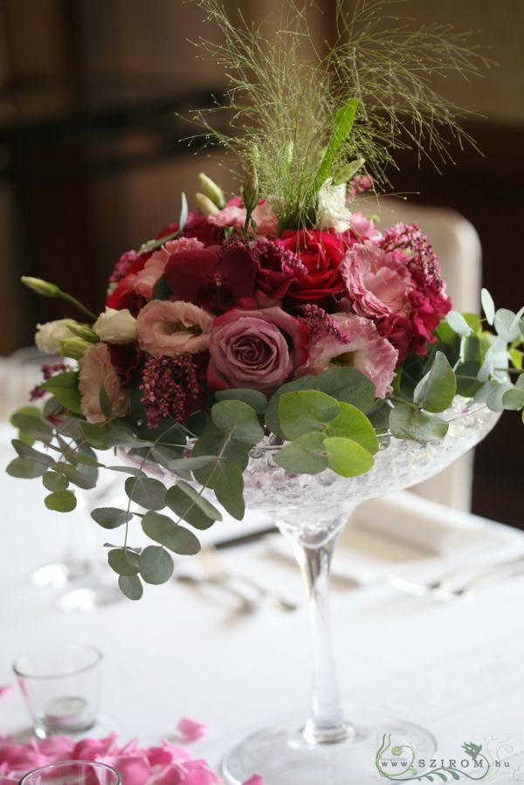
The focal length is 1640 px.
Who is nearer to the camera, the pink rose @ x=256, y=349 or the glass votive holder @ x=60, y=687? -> Of the pink rose @ x=256, y=349 and the glass votive holder @ x=60, y=687, the one in front from the camera's view is the pink rose.
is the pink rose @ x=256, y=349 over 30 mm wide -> Yes.
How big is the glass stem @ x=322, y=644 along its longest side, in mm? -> Measured end to end, the glass stem @ x=322, y=644 is approximately 136 mm.
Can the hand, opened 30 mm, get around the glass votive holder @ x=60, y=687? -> No.
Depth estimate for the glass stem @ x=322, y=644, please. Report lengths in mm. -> The distance between the lens and the glass stem @ x=322, y=644 is 1117 mm.
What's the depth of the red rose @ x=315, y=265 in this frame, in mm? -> The red rose @ x=315, y=265 sits 1016 mm from the camera.
